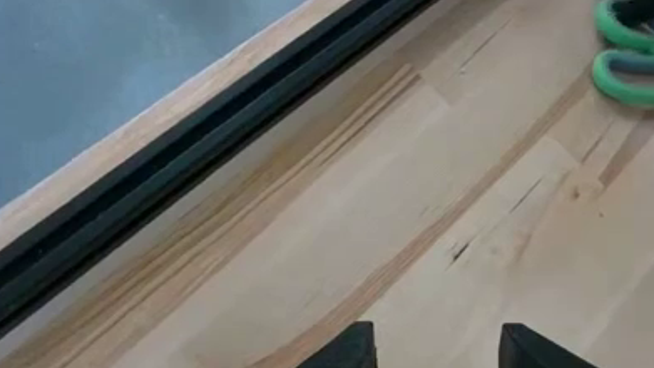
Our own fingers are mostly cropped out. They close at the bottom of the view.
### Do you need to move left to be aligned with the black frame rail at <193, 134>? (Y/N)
Y.

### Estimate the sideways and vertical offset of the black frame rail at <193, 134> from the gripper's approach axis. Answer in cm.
10.3 cm left, 2.4 cm up.

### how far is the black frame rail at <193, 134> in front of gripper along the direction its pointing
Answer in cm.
15.1 cm.

